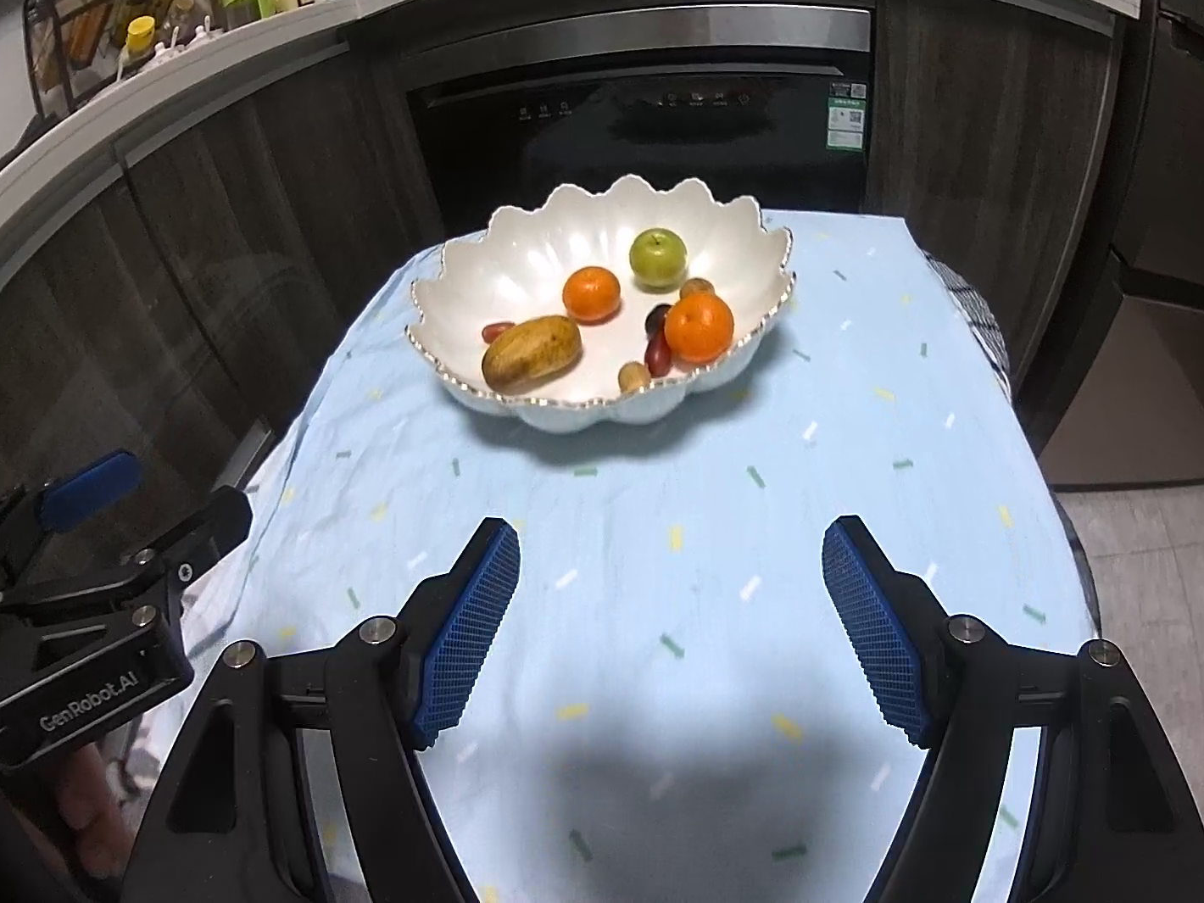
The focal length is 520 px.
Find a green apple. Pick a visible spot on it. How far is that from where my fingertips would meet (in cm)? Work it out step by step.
Where the fingertips would meet: pixel (674, 528), depth ≈ 12.9 cm
Green apple: pixel (654, 253), depth ≈ 40.3 cm
Forward = object depth - fingertip depth = 40.3 - 12.9 = 27.4 cm
Right of the fingertips ≈ -1.3 cm
Down from the fingertips ≈ -13.9 cm
Total distance = sqrt(forward^2 + right^2 + down^2) = sqrt(27.4^2 + (-1.3)^2 + (-13.9)^2) = 30.8 cm
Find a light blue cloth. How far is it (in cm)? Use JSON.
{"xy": [744, 766], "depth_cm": 18.2}
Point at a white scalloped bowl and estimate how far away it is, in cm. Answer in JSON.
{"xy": [509, 273], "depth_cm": 43.9}
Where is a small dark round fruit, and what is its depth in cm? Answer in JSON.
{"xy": [660, 357], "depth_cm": 35.2}
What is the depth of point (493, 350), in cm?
34.0
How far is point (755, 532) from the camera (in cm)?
27.3
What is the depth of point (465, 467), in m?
0.321
